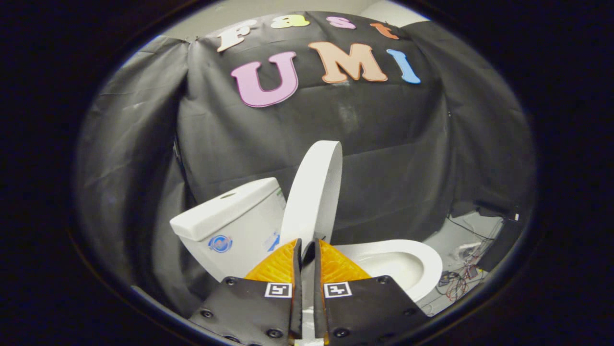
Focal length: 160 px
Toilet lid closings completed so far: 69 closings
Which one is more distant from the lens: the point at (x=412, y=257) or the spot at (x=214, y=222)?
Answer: point at (x=412, y=257)
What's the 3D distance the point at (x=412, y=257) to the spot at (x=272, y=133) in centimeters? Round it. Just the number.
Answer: 70
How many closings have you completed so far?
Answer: 69 closings
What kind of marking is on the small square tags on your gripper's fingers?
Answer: a black and white blocky pattern
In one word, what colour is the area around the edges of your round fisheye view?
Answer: Black
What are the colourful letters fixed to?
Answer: the black cloth backdrop
